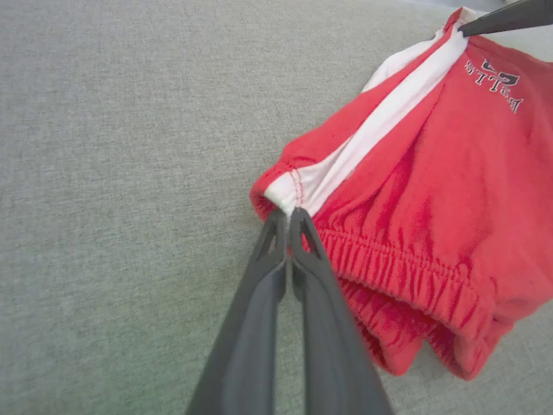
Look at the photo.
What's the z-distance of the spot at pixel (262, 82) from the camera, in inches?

about 7.1 in

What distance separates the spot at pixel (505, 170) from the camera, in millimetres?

about 170 mm

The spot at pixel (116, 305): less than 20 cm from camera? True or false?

true

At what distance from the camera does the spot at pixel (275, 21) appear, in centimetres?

about 21.7 cm

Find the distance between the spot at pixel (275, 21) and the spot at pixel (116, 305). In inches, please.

about 8.8 in

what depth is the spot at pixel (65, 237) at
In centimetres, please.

about 11.9 cm

